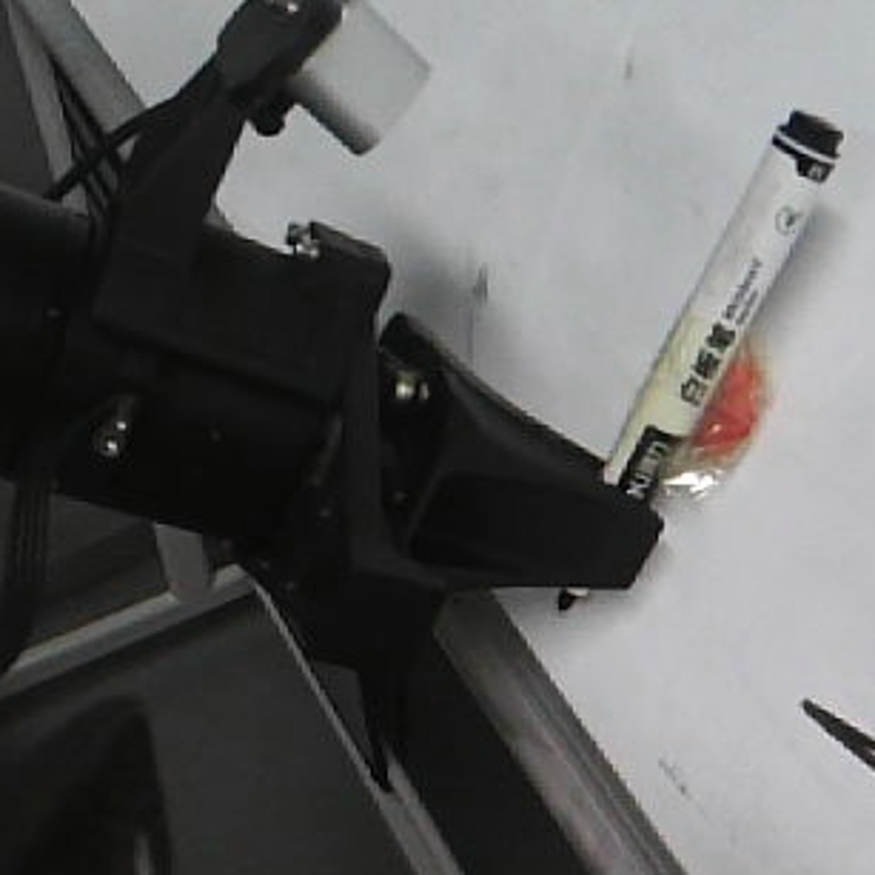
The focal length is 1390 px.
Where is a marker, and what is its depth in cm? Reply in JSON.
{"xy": [768, 223], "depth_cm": 31.9}
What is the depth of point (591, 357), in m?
0.377
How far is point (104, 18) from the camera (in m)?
0.570
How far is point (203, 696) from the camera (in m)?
1.403
